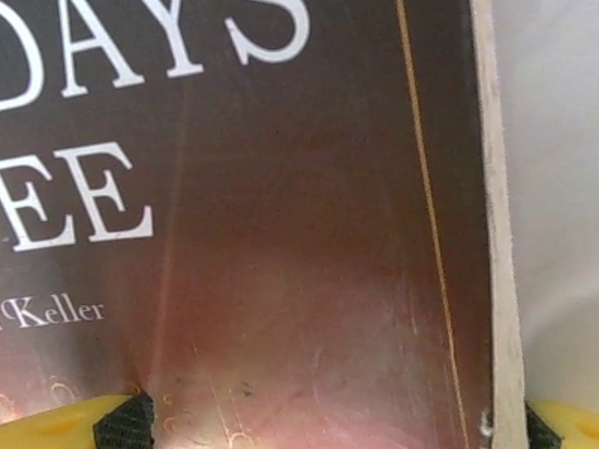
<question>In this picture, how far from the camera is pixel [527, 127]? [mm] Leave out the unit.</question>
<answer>71</answer>
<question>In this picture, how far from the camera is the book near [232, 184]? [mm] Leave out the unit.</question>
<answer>73</answer>
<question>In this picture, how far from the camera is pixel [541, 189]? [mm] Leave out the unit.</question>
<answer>74</answer>
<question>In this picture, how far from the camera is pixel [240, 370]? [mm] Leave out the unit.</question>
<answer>87</answer>
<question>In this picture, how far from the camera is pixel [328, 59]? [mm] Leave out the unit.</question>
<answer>63</answer>
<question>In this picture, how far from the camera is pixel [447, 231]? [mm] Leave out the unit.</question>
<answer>68</answer>
